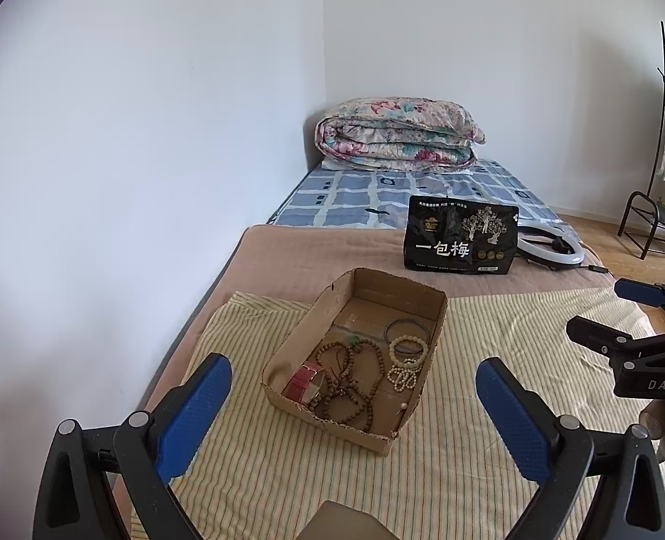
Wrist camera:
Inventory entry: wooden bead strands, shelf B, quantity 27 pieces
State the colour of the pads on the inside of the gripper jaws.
The pads are blue.
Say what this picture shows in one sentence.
It shows a gripper facing an open box of bracelets and beads on a bed, with a packaged bag and folded bedding behind it.
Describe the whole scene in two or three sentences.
A bed stands against a pale wall, with bedding folded at its far end and a striped cloth spread over the near end. An open cardboard box holding beaded jewellery sits on the cloth, with a black bag with Chinese writing behind it. Dark gripper jaws with blue pads reach in from the bottom of the view.
Which of the spot at pixel [105, 287] and the folded floral quilt at [398, 134] is at the front, depth-wise? Tell me briefly.
The spot at pixel [105, 287].
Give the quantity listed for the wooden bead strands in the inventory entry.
The listed quantity is 27 pieces.
Find the depth of the striped cloth at [470, 451]. Tell me briefly.
The camera is 27.3 cm from the striped cloth at [470, 451].
